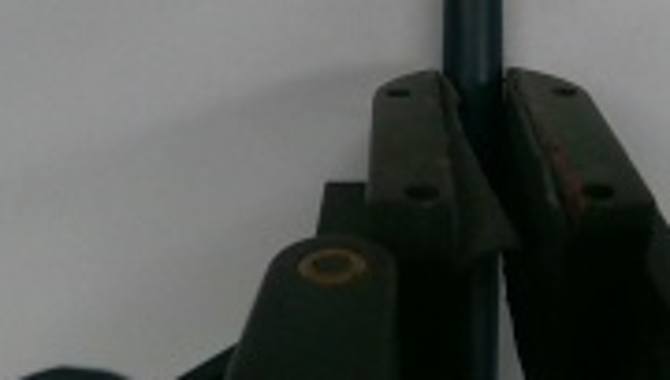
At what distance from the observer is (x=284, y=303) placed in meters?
0.068

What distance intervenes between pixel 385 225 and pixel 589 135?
0.90 inches

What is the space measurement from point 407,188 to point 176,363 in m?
0.056

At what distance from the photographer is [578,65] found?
104mm

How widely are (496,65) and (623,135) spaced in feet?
0.072

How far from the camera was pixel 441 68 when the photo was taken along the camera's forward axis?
0.322 feet

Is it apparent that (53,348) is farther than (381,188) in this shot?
Yes

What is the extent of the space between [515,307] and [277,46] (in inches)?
1.83

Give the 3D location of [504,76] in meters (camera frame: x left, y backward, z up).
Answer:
(-0.021, -0.096, 0.014)

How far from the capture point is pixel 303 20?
0.107 m

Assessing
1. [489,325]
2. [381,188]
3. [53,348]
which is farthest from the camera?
[53,348]

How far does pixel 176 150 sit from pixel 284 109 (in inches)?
0.62

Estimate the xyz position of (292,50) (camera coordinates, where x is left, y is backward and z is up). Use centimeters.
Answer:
(0.6, -10.8, 1.9)

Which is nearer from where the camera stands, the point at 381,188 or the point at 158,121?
the point at 381,188

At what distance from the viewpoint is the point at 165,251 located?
114mm

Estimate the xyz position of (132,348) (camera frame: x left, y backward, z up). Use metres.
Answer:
(0.028, -0.117, -0.021)

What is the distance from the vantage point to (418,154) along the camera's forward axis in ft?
0.257

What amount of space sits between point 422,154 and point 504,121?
1.7 cm

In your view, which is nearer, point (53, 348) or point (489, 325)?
point (489, 325)

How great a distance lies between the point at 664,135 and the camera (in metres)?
0.104

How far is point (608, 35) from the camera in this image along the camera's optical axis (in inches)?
4.04

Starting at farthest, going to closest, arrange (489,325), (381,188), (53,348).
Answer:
(53,348) → (489,325) → (381,188)

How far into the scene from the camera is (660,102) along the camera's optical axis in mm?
103
